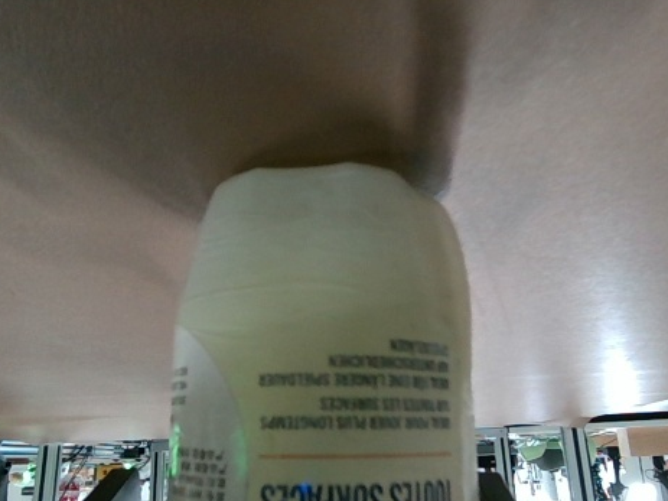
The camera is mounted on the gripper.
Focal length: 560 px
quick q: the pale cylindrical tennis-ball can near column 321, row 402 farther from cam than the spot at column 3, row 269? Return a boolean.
False

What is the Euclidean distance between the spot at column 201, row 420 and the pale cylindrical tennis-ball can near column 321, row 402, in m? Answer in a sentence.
The distance of the spot at column 201, row 420 from the pale cylindrical tennis-ball can near column 321, row 402 is about 0.027 m.

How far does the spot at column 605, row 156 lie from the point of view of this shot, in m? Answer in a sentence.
From the lens, the spot at column 605, row 156 is about 0.137 m away.

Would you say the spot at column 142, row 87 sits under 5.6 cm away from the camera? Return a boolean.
False

